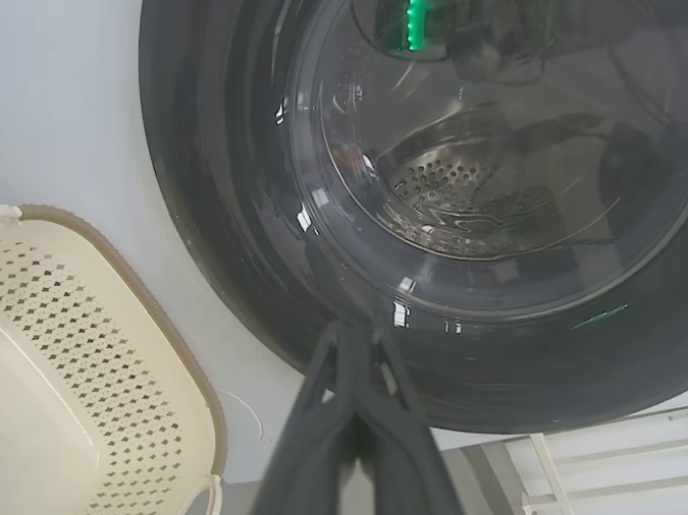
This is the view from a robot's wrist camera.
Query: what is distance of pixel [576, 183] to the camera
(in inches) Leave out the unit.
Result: 15
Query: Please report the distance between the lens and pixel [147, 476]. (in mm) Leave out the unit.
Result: 490
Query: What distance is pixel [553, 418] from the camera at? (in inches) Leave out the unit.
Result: 16
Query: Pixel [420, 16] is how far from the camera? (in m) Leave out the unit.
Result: 0.37
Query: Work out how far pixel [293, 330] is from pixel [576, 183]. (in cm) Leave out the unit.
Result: 26
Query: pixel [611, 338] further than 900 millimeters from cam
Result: no
